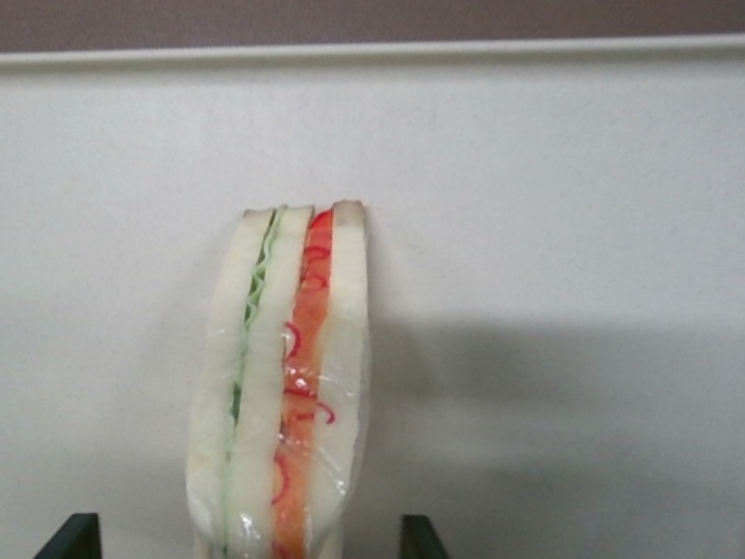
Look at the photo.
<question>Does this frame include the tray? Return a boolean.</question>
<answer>True</answer>
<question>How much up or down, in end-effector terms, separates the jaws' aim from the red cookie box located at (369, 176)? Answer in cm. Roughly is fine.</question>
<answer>I don't see any red cookie box in this image.</answer>
